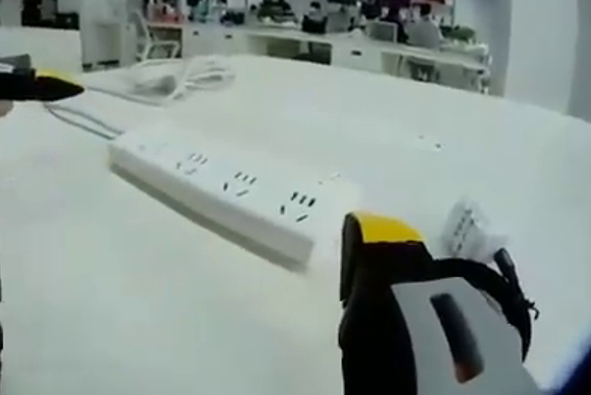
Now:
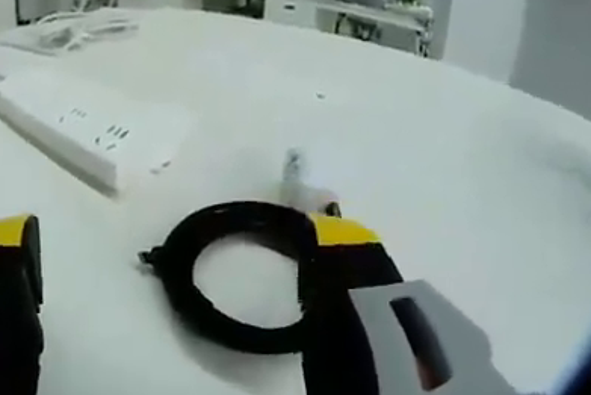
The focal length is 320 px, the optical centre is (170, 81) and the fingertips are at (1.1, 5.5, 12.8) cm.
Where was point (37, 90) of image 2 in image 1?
[167, 146]
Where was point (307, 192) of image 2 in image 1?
[487, 245]
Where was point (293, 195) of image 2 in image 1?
[473, 249]
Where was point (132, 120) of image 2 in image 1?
[310, 185]
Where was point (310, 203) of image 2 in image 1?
[487, 254]
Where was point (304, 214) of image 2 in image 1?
[484, 264]
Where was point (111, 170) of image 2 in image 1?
[304, 245]
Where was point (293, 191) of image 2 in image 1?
[474, 245]
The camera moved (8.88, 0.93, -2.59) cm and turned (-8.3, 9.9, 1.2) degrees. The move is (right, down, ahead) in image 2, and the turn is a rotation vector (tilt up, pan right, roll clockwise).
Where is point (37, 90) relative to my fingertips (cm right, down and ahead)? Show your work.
In image 1: (167, 146)
Lens distortion: too large to triangulate
Depth by eye ≈ 29.4 cm
Right of the camera ≈ -13.0 cm
Down from the camera ≈ 0.8 cm
Offset = (right, down, depth) - fingertips = (-13.0, 0.8, 29.4) - (1.1, 5.5, 12.8) = (-14.1, -4.7, 16.6) cm
If I closed now, would that point be between the fingertips? no
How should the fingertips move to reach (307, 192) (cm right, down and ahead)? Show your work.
In image 1: (487, 245)
Lens distortion: too large to triangulate
Depth by eye ≈ 16.7 cm
Right of the camera ≈ 8.1 cm
Down from the camera ≈ 6.5 cm
Offset = (right, down, depth) - fingertips = (8.1, 6.5, 16.7) - (1.1, 5.5, 12.8) = (7.0, 1.0, 3.9) cm
If I closed now, would that point be between the fingertips? no
